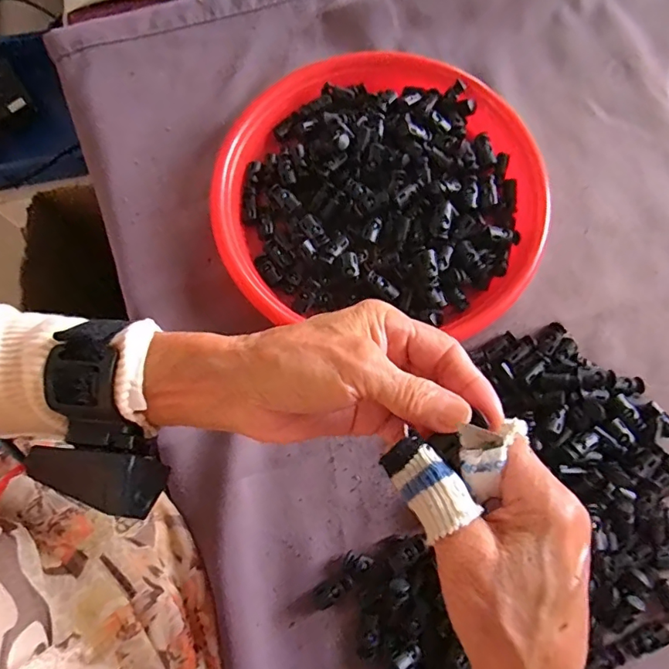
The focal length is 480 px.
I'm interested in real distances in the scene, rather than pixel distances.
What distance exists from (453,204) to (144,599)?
33.8cm

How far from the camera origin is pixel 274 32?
44.8 centimetres

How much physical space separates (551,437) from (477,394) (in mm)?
147

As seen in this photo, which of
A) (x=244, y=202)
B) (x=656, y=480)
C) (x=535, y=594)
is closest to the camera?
(x=535, y=594)

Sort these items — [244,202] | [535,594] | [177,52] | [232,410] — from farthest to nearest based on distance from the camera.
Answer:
[177,52] → [244,202] → [232,410] → [535,594]

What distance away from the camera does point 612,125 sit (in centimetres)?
41.6

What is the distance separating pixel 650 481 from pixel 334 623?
0.23 metres

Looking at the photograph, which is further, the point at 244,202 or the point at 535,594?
the point at 244,202

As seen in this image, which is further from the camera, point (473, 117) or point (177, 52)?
point (177, 52)

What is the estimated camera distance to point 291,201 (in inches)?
15.04

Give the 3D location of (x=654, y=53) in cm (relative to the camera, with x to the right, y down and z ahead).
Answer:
(28.8, -25.3, 43.5)

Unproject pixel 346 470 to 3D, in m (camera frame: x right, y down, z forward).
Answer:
(0.009, 0.099, 0.352)

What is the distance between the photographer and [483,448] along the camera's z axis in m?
0.21

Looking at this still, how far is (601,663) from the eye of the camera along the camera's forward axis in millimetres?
313

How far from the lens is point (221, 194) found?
380mm

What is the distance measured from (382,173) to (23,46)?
0.72 m

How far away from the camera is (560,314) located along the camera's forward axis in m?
0.38

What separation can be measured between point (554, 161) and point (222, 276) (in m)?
0.29

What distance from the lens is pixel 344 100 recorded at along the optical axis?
40.8 centimetres

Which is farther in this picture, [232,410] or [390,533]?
[390,533]

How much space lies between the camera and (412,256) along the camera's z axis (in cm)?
36.8

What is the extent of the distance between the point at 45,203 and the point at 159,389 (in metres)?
0.57

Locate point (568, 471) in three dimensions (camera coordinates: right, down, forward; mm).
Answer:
(160, 93, 329)
